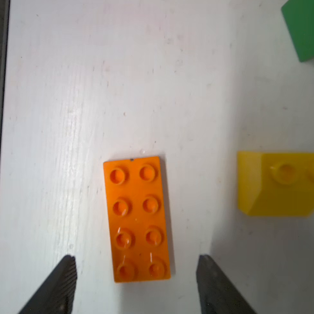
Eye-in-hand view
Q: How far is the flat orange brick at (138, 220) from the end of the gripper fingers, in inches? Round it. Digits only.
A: 1
